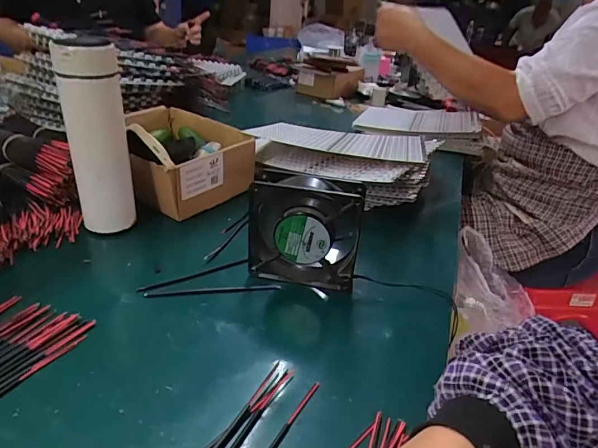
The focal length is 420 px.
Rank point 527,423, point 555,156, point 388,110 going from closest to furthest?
point 527,423
point 555,156
point 388,110

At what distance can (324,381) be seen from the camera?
358mm

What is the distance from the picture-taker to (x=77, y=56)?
42.8 cm

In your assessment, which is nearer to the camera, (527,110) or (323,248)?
(323,248)

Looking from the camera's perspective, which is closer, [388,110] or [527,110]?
[527,110]

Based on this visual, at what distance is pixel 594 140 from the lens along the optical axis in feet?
2.61

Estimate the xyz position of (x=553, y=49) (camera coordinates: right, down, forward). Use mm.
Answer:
(447, -307, 741)

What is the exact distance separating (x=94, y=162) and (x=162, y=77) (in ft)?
1.58

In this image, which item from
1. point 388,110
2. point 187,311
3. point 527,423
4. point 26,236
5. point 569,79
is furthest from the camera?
point 388,110

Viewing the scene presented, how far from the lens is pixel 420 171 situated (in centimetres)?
61.2

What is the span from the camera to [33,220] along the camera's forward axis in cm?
50.9

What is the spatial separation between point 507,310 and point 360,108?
2.587 ft

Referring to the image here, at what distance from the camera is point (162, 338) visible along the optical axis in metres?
0.39

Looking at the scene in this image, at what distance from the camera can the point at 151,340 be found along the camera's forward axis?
1.276 feet

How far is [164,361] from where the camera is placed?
36.9 centimetres

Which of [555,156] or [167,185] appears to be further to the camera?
[555,156]

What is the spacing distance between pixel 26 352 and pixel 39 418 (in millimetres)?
69

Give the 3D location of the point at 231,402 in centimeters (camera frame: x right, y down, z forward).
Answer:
(-5.3, 14.2, 33.4)

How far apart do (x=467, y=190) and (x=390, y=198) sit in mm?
626

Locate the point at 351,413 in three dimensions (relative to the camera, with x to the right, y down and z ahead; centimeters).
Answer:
(4.2, 15.0, 33.4)

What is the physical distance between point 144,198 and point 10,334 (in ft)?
0.85

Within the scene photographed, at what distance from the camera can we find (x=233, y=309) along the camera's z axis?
0.43 metres

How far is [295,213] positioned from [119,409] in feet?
0.77
